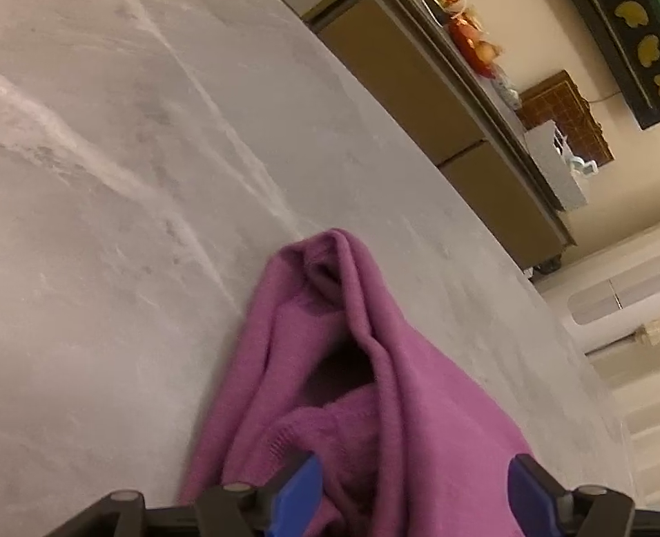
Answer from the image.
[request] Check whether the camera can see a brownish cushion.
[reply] no
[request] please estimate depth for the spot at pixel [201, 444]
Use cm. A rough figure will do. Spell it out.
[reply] nineteen centimetres
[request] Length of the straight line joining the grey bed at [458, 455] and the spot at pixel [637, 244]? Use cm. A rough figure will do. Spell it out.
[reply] not in this picture
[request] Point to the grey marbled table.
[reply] [33, 155]
